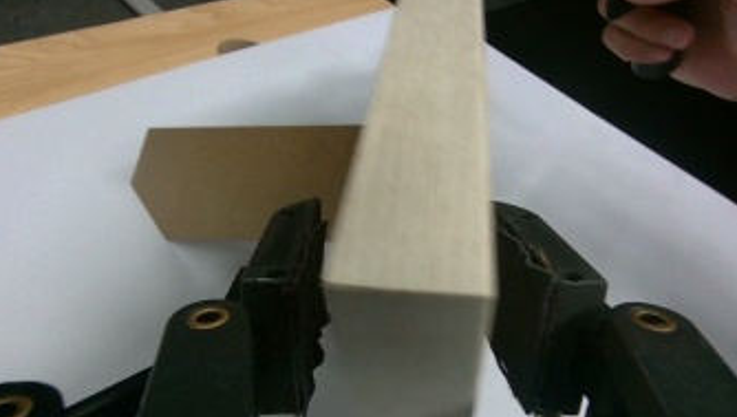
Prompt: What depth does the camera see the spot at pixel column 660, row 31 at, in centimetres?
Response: ~26.0 centimeters.

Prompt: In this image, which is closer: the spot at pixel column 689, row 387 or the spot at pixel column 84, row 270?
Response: The spot at pixel column 689, row 387.

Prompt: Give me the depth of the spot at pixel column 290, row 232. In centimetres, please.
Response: ~9.2 centimeters.

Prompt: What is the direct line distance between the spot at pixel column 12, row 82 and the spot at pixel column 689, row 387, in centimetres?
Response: ~41.0 centimeters.

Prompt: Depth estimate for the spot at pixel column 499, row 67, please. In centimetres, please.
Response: ~53.5 centimeters.

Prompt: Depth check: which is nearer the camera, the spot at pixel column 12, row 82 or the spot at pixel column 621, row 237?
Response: The spot at pixel column 12, row 82.

